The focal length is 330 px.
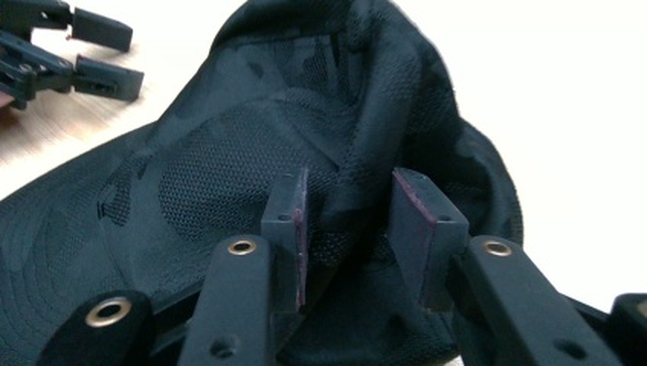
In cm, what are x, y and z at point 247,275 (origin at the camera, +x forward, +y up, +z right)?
(6.3, -1.7, -1.4)

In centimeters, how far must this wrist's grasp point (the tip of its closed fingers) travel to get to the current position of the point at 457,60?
19.4

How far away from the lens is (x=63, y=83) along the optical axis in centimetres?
22.0

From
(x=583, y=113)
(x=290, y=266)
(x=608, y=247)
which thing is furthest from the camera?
(x=583, y=113)

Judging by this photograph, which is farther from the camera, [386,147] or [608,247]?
[608,247]

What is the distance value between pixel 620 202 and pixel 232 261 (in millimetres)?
209

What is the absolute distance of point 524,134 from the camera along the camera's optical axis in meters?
0.208

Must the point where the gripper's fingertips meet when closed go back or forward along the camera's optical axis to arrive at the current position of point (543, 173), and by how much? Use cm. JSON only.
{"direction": "forward", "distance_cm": 7.8}

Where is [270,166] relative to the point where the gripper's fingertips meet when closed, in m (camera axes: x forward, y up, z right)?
(-0.006, 0.012, -0.025)

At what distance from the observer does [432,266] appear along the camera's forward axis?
75 mm

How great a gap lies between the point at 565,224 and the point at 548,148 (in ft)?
0.171

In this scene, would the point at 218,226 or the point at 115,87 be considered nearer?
the point at 218,226

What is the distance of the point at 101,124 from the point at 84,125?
0.013m

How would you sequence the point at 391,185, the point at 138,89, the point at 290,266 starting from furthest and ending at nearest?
the point at 138,89 > the point at 391,185 > the point at 290,266

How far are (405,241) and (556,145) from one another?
170 millimetres

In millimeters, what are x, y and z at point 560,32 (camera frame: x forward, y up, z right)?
(257, 117, 185)

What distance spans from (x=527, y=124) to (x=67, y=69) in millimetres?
303

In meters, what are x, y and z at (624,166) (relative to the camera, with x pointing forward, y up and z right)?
(0.187, 0.009, 0.172)

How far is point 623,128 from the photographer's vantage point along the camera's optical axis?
20.3 centimetres

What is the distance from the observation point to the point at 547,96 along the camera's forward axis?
22.4 centimetres

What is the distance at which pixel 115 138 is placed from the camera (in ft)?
0.739

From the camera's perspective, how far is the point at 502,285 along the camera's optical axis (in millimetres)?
59

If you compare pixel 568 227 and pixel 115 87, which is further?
pixel 115 87

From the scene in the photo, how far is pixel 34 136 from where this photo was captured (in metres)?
0.249

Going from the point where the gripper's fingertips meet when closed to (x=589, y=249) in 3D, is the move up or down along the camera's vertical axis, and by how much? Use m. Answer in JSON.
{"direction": "down", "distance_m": 0.027}

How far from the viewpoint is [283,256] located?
75 millimetres

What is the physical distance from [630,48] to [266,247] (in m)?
0.312
